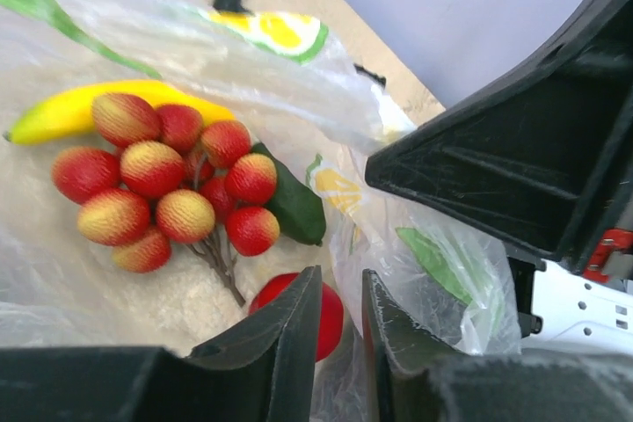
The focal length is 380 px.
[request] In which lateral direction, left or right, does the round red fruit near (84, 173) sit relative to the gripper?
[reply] For the round red fruit near (84, 173), it's left.
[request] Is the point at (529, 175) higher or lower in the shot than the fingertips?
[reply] In the shot, the point at (529, 175) appears higher than the fingertips.
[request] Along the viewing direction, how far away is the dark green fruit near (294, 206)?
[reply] It's roughly 12.1 inches from the lens.
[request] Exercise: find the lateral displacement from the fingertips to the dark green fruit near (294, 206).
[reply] Should be 1.8 inches to the left.
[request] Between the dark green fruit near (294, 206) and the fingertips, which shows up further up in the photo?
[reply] In the photo, the dark green fruit near (294, 206) appears further up.
